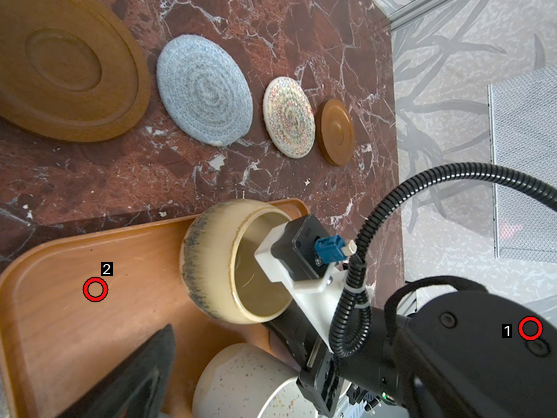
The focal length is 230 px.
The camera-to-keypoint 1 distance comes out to 9 centimetres.
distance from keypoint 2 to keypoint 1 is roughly 26 centimetres
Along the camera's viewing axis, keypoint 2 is 19 centimetres out.
